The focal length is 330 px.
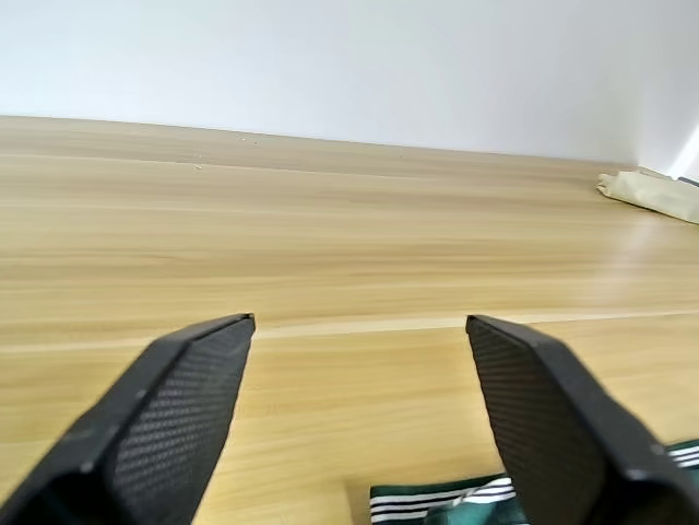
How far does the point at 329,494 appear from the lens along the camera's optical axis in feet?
0.461

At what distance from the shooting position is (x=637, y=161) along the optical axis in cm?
67.9

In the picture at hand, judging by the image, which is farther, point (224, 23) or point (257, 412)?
point (224, 23)

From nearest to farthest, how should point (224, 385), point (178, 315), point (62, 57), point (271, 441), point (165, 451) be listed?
point (165, 451)
point (224, 385)
point (271, 441)
point (178, 315)
point (62, 57)

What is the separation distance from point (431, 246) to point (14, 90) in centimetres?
59.1

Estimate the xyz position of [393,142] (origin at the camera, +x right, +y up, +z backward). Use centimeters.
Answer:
(6.7, 25.2, -58.7)

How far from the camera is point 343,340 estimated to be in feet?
0.708

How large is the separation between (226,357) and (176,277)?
0.184 m

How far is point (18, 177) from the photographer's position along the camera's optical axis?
33.0 centimetres

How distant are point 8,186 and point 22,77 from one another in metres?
0.239

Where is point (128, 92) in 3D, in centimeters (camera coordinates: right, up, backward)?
(-32.0, 27.0, -46.4)

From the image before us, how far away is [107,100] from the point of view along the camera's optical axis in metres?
0.463

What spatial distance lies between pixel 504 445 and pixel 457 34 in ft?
1.948

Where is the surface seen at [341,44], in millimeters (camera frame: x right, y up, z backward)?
(-21, 343, -473)

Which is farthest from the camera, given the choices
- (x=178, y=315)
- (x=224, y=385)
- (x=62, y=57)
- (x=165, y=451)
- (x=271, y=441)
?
(x=62, y=57)

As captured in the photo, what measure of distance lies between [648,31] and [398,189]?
0.517 m

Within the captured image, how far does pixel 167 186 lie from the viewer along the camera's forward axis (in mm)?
365

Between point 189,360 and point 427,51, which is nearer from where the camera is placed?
point 189,360

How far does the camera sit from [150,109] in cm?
48.3

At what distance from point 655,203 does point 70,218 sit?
784 mm

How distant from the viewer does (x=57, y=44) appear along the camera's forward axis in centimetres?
41.2

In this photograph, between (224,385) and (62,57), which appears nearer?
(224,385)

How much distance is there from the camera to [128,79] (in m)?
0.454
